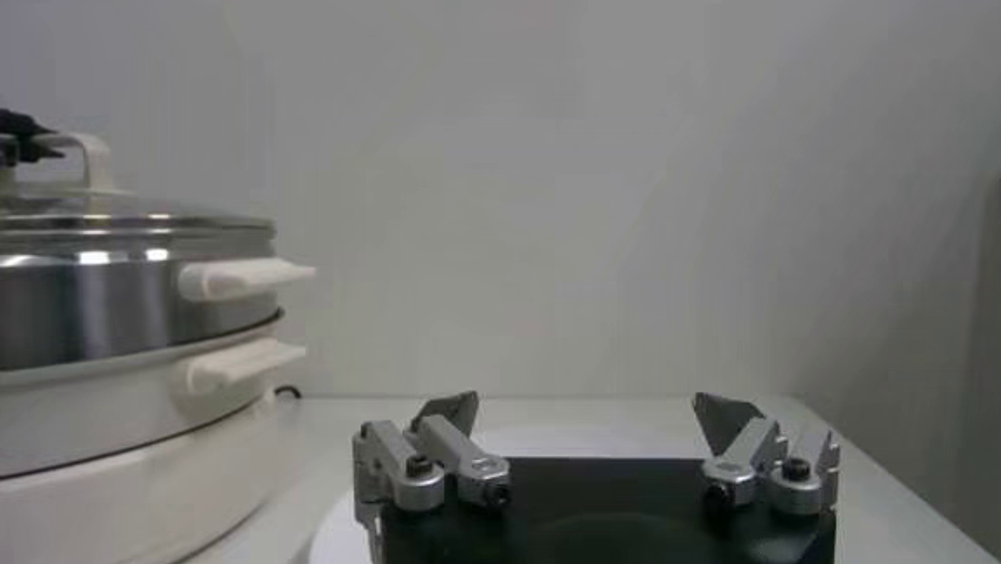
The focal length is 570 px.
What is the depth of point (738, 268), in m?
0.72
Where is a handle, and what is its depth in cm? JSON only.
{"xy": [214, 282], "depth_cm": 35.2}
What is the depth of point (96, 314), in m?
0.32
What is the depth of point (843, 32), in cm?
68.1
